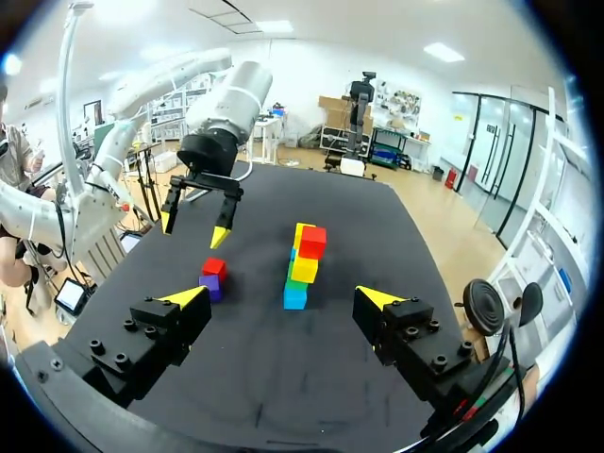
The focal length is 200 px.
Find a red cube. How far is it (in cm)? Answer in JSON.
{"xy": [313, 241], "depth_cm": 23.6}
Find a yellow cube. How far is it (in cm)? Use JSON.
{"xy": [305, 269], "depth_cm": 24.3}
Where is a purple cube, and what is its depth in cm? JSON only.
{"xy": [206, 280], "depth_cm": 27.1}
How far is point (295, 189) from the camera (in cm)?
61.6
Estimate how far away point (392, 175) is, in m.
3.314
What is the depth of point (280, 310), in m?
0.277
